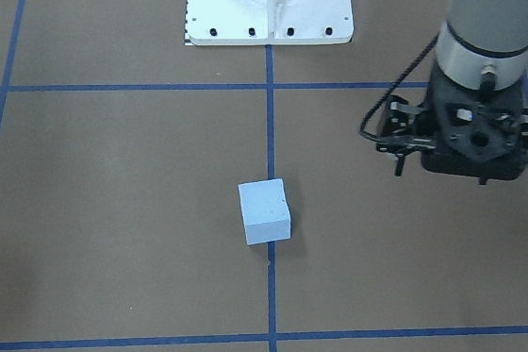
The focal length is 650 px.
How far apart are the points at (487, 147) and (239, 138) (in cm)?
50.6
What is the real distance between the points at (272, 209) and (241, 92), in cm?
24.5
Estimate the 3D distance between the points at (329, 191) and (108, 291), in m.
0.328
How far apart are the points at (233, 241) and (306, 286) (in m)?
0.119
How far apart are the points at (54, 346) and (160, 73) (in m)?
0.445
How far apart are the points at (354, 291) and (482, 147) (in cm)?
37.4
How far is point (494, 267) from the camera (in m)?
0.888
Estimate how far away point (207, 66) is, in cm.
100.8
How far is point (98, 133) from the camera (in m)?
0.949
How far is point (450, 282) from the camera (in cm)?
88.1
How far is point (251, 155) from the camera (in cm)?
94.4
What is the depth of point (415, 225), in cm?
91.3
